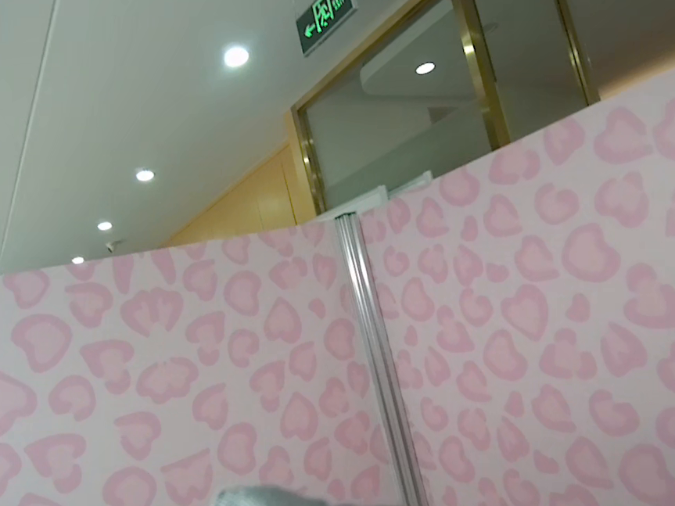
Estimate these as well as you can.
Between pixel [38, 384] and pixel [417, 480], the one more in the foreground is pixel [38, 384].
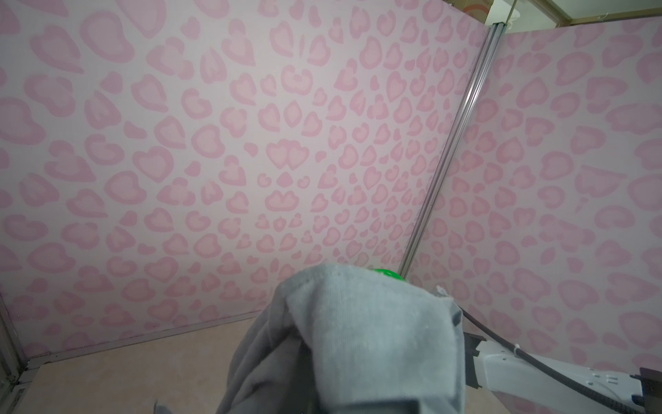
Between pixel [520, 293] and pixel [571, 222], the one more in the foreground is pixel [571, 222].
